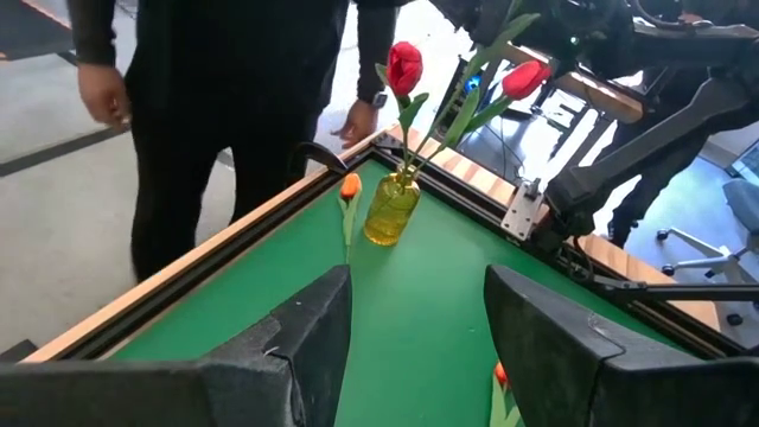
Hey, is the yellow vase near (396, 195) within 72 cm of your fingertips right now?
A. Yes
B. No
A
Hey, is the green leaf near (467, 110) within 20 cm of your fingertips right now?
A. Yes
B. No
B
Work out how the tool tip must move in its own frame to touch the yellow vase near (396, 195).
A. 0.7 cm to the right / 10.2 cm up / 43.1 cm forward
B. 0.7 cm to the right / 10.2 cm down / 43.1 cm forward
B
